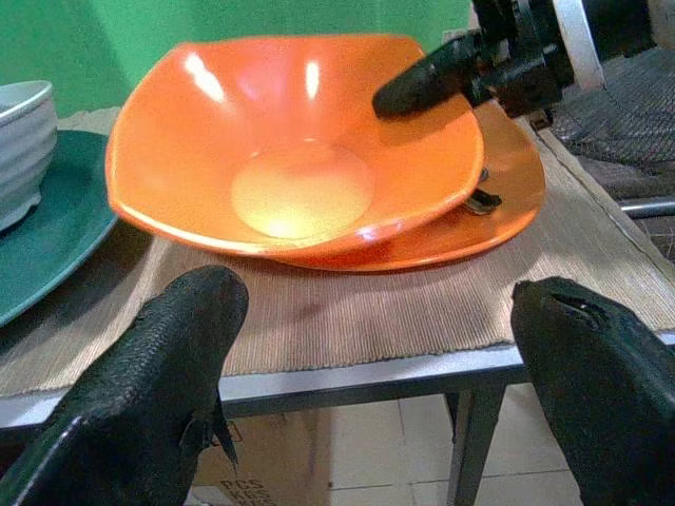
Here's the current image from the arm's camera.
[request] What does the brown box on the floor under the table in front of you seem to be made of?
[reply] Cardboard
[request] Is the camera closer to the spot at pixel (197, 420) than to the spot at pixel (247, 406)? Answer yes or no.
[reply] Yes.
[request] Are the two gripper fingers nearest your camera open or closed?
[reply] Open
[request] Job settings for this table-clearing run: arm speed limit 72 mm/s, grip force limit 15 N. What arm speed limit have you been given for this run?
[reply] 72 mm/s
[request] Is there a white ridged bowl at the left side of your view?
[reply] Yes, partly in view
